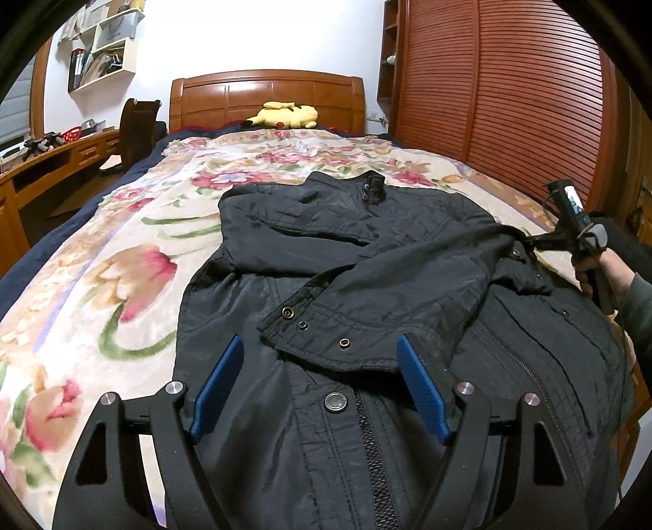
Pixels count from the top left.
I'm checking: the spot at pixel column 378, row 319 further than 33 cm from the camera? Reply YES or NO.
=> NO
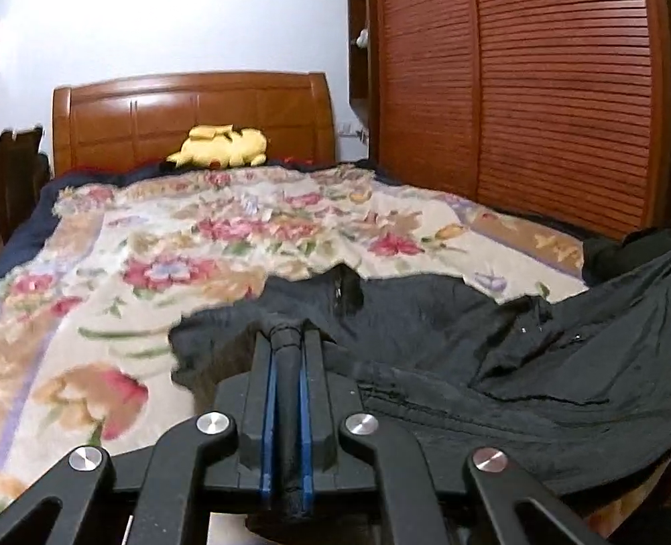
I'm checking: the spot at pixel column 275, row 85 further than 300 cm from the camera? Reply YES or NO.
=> NO
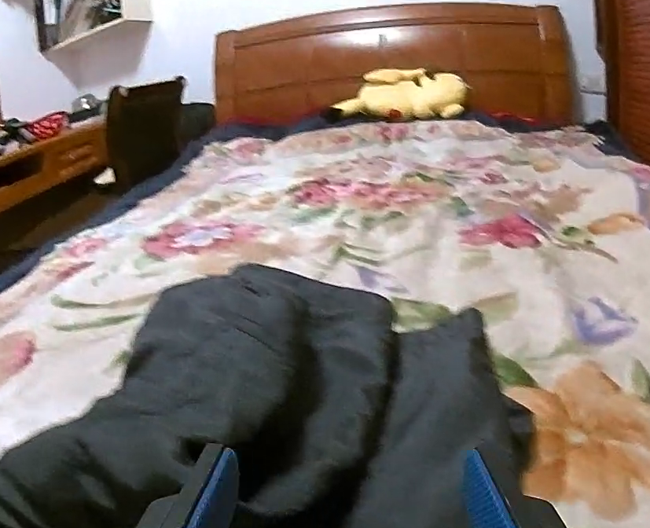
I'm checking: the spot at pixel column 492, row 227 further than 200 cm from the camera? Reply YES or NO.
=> NO
